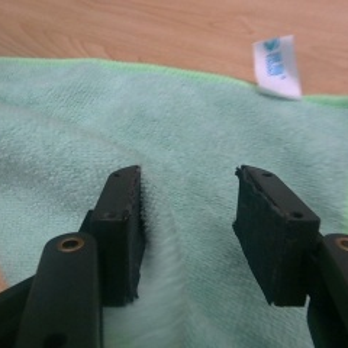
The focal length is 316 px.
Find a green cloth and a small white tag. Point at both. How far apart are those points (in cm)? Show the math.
Green cloth: pixel (161, 131), depth ≈ 16.5 cm
Small white tag: pixel (279, 68), depth ≈ 17.8 cm
Gap in the image plane ≈ 7.6 cm
Depth gap = 17.8 − 16.5 = 1.3 cm
Total distance = √(gap in the image plane² + depth gap²) = √(7.6² + 1.3²) = 7.7 cm
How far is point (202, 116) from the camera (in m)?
0.17
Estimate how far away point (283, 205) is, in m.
0.08
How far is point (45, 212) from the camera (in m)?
0.13
